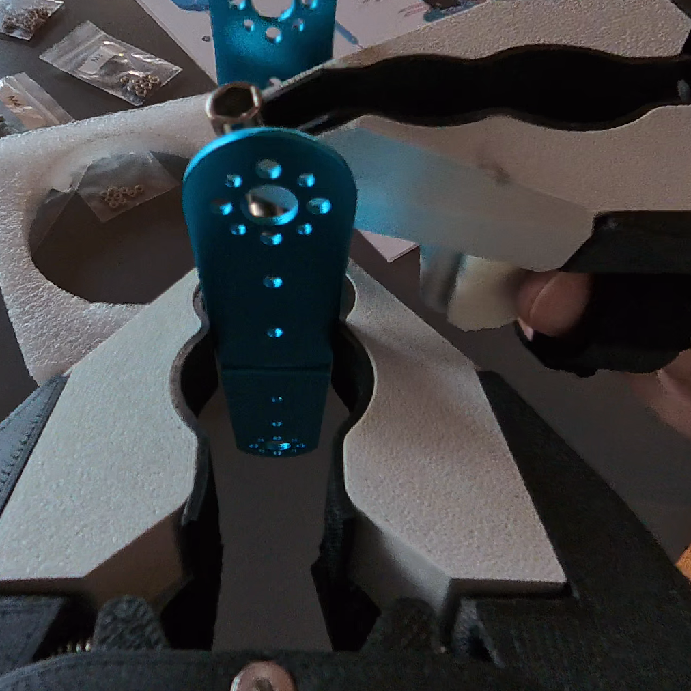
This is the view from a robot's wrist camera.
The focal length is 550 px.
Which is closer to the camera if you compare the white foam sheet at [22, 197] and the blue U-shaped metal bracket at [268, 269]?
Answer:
the blue U-shaped metal bracket
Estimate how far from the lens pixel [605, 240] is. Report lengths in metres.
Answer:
approx. 0.096 metres
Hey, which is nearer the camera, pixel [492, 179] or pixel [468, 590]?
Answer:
pixel [468, 590]
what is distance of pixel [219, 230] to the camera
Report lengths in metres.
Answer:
approx. 0.081 metres
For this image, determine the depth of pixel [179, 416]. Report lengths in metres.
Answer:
approx. 0.084 metres
